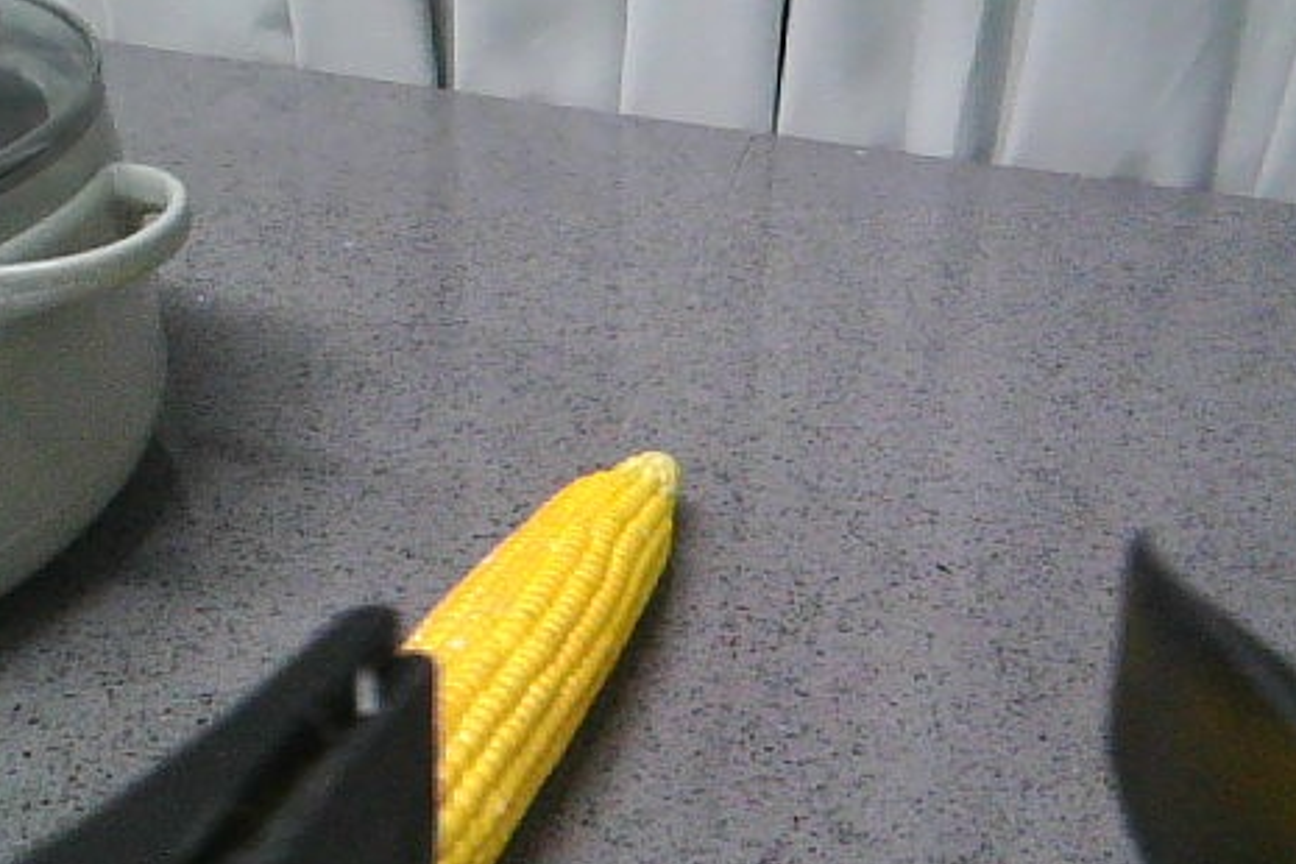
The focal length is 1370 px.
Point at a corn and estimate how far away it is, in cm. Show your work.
Position in the image: (522, 642)
Opposite edges: (431, 616), (583, 709)
Size in the image = √((583 − 431)² + (709 − 616)²) = 178 px
Physical size ≈ 4.7 cm
Distance from the camera = focal length × physical size ÷ size in the image = 1370 × 4.7 ÷ 178 = 36.2 cm
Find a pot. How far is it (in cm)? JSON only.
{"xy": [9, 238], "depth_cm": 35.8}
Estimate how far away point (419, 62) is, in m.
0.80
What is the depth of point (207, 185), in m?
0.67
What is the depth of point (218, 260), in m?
0.61
